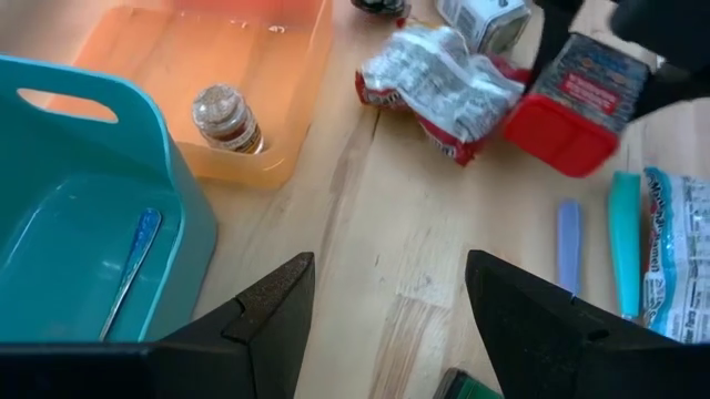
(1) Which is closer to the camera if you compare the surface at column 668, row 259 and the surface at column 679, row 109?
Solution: The surface at column 668, row 259.
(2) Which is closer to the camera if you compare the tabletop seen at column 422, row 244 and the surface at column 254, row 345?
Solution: The surface at column 254, row 345.
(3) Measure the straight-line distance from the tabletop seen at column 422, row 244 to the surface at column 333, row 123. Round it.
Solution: 13cm.
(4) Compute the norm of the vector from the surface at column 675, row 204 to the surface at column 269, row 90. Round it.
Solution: 33cm.
